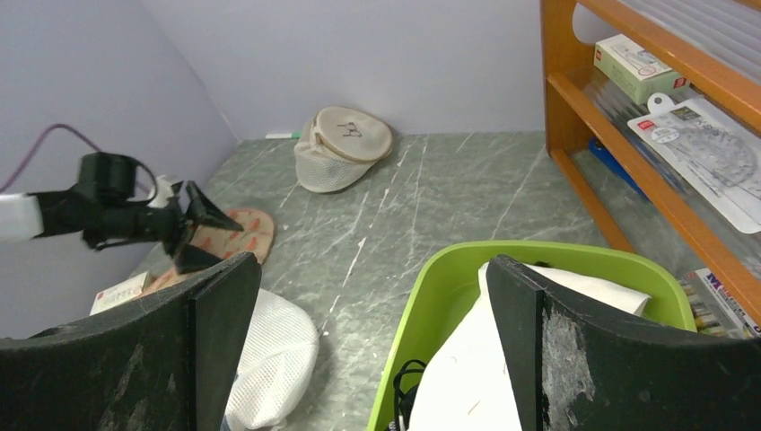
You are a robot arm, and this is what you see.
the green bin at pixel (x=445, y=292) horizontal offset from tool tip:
Right 8.1 centimeters
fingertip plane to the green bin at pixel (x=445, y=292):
16.8 centimeters
